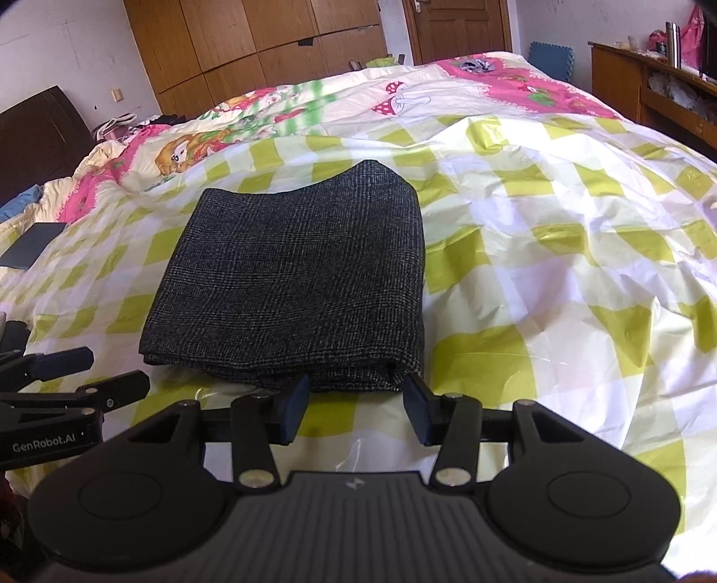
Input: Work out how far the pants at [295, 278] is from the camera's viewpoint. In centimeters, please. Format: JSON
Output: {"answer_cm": 25.1}
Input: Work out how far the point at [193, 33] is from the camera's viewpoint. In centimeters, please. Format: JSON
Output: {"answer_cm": 154.3}
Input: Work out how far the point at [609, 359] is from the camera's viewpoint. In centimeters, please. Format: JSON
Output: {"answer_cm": 14.4}
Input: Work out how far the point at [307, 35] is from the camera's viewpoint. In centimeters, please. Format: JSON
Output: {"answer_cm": 167.7}
